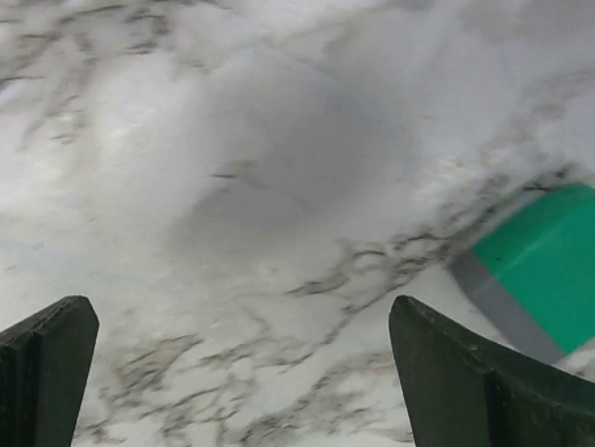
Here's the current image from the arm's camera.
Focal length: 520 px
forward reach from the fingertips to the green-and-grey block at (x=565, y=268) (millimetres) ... 14
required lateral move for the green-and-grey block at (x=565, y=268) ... right
